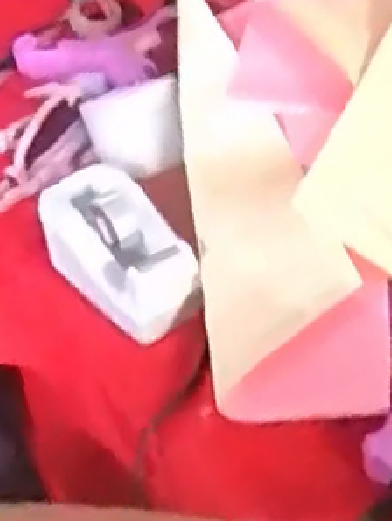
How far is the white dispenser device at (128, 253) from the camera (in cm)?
58.9
